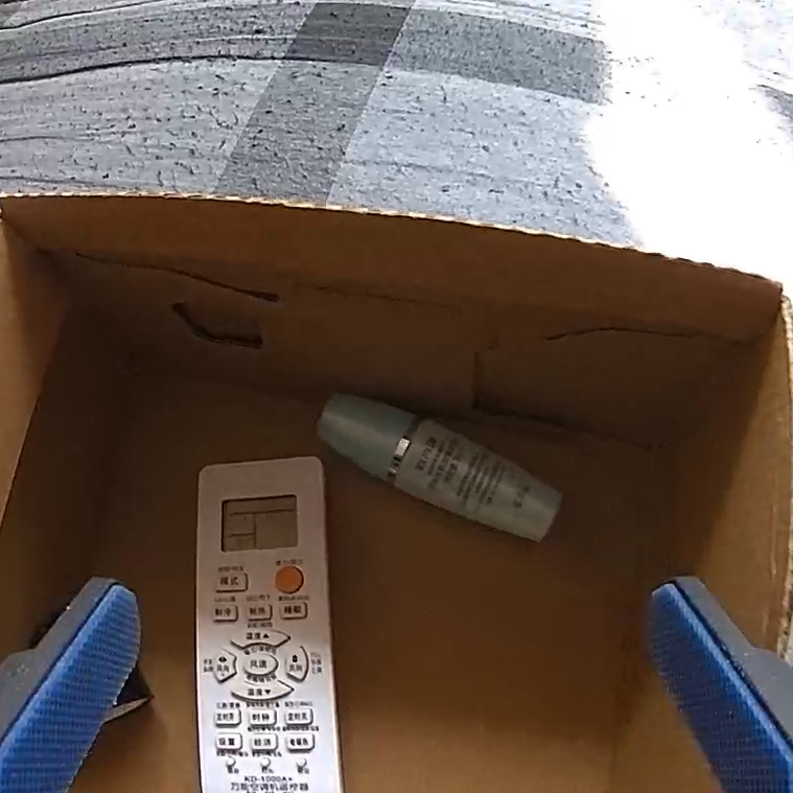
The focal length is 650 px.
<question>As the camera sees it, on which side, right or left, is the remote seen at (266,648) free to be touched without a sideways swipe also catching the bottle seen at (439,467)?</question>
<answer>left</answer>
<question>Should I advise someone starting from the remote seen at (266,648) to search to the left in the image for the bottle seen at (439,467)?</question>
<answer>no</answer>
